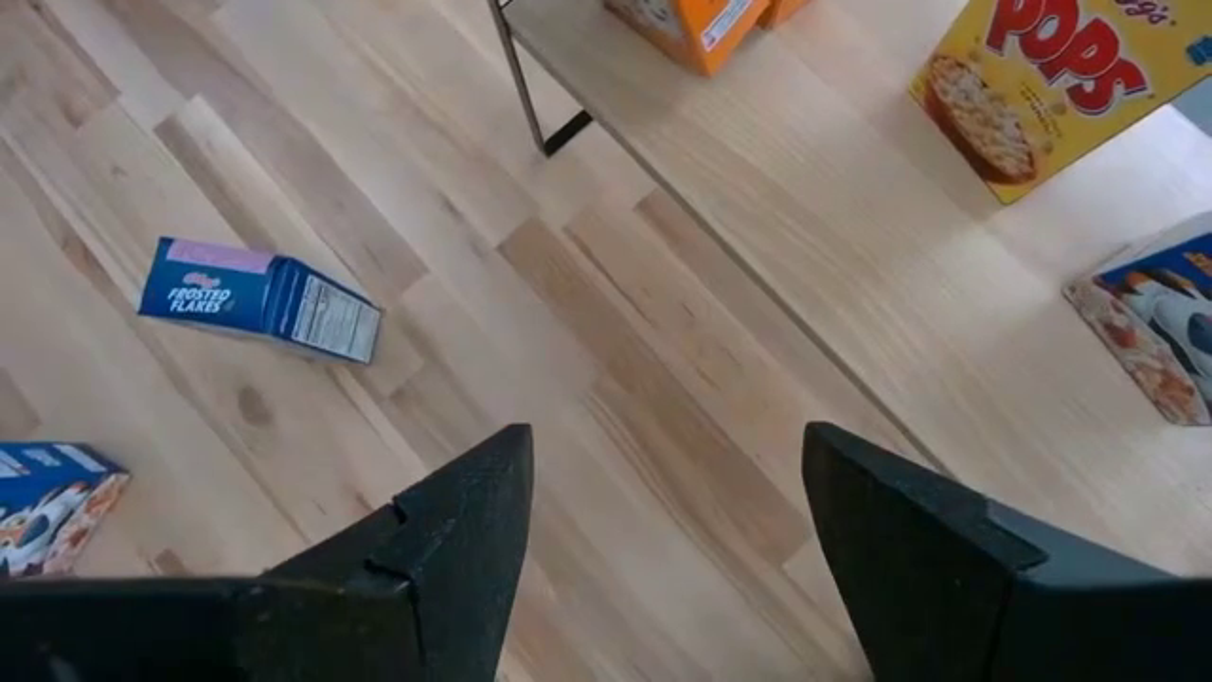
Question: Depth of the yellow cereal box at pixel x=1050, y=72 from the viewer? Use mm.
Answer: The yellow cereal box at pixel x=1050, y=72 is at a depth of 216 millimetres.

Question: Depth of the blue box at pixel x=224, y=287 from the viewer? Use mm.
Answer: The blue box at pixel x=224, y=287 is at a depth of 306 millimetres.

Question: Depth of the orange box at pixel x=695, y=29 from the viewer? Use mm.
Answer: The orange box at pixel x=695, y=29 is at a depth of 248 millimetres.

